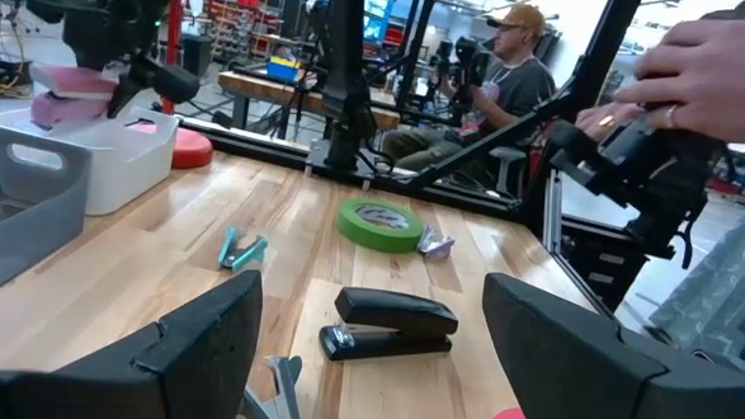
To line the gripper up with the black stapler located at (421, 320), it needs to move 5.8 centimeters right.
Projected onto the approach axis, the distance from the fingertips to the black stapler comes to 21.0 centimeters.
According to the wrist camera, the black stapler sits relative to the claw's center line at 14.1 centimeters down.
